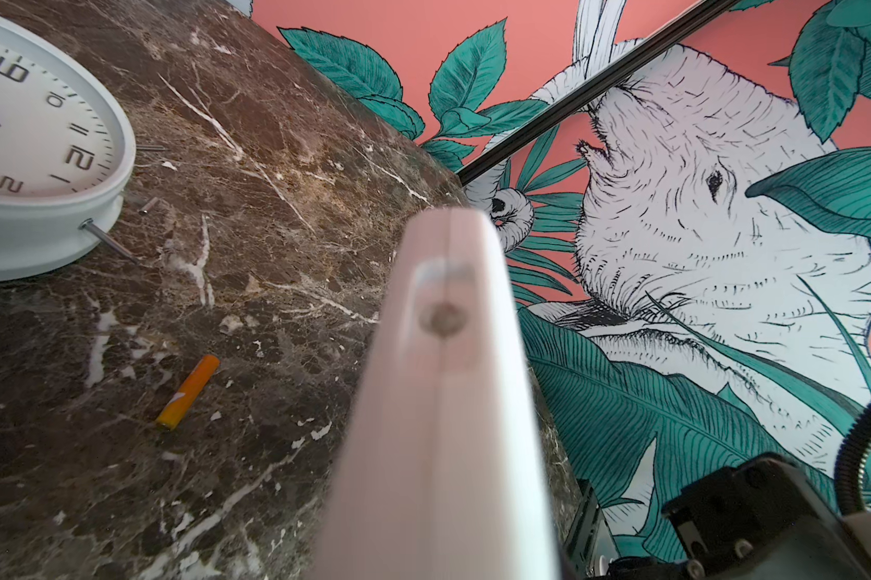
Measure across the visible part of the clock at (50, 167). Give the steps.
Actual span: about 10.8 cm
Edge pixels: (50, 44), (50, 269)
Apparent span = 269 - 44 = 225 px
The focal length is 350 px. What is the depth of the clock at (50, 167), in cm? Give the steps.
Depth = focal length * actual span / apparent span = 350 * 10.8 / 225 = 16.8 cm
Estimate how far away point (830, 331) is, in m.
0.59
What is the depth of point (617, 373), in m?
0.73
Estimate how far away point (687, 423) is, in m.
0.67
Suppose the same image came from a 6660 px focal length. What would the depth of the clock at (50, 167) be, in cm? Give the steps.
Depth = focal length * actual span / apparent span = 6660 * 10.8 / 225 = 319.7 cm
